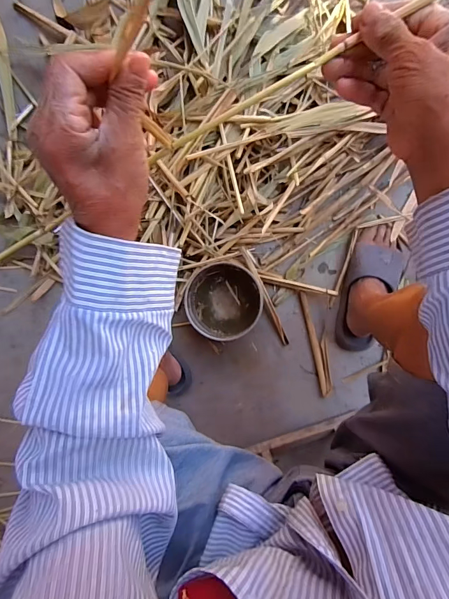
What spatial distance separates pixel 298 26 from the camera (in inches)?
28.42

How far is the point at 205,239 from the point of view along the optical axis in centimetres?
77.6

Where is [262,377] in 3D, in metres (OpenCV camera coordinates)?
(0.086, 0.177, 0.824)

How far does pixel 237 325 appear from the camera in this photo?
80.6 cm

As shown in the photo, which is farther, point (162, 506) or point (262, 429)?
point (262, 429)

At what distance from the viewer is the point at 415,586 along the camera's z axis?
0.23 metres

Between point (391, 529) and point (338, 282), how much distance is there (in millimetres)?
567

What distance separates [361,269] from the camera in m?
0.74

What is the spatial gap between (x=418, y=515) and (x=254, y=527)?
7.82 inches

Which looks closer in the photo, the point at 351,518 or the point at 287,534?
the point at 351,518

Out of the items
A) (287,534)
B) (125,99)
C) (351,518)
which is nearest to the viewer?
(125,99)

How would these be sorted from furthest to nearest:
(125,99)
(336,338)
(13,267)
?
(13,267)
(336,338)
(125,99)

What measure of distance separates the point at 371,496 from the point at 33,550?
0.26 meters

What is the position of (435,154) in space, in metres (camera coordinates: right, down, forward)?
(0.154, -0.106, 0.265)

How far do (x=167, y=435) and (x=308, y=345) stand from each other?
465mm

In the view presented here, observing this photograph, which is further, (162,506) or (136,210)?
(162,506)

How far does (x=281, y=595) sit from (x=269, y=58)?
0.85 metres

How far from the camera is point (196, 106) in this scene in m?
0.69

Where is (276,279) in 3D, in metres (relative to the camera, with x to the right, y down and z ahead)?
(0.115, -0.044, 0.800)

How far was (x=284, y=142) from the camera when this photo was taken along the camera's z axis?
0.74m

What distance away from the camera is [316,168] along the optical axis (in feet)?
2.43

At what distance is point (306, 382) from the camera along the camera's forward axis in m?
0.81

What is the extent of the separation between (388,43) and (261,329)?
61.1 cm
